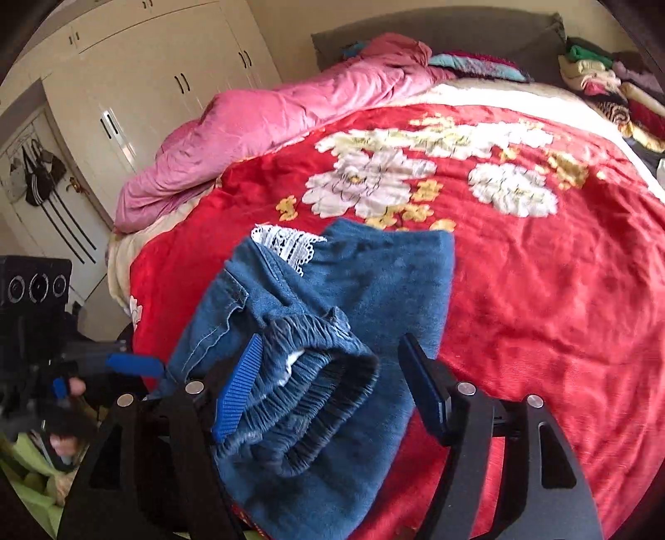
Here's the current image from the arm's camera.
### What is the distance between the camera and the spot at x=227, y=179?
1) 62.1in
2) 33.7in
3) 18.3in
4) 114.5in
3

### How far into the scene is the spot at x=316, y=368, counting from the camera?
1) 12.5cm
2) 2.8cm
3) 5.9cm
1

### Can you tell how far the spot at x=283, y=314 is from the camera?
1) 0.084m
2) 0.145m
2

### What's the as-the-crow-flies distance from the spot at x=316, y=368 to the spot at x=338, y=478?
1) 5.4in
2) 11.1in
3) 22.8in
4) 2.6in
4

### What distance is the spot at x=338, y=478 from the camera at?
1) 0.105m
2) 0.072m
1

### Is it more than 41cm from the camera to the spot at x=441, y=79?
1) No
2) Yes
2

